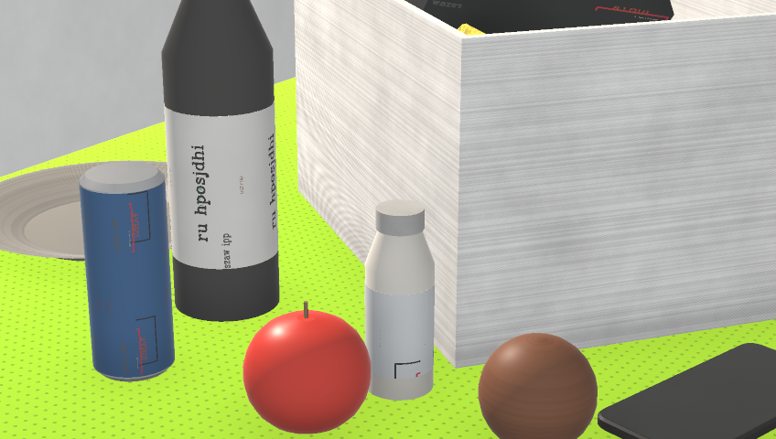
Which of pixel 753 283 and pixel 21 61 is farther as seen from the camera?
pixel 21 61

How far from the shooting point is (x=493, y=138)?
2.885ft

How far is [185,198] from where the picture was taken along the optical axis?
97.1 cm

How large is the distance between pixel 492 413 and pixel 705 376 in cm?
17.3

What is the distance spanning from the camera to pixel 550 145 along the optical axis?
89.4 cm

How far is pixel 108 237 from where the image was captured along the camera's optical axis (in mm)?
869

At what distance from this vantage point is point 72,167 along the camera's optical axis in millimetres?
1257

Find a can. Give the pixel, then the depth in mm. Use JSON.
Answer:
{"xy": [127, 270], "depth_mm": 876}

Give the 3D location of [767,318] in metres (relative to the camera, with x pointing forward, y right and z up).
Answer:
(0.998, 0.268, -0.070)

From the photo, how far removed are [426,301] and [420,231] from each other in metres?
0.044

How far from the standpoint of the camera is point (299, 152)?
1.243m

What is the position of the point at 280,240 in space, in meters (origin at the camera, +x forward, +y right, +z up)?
(1.146, -0.087, -0.017)

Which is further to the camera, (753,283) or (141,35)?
(141,35)

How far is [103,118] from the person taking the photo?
58.10 inches

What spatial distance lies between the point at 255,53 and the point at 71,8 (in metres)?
0.526

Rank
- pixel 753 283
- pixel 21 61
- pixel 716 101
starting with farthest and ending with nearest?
pixel 21 61
pixel 753 283
pixel 716 101

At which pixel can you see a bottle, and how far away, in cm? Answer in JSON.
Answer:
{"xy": [400, 303], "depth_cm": 86.0}

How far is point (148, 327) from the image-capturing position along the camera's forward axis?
0.894 metres

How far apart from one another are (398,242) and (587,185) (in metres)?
0.141
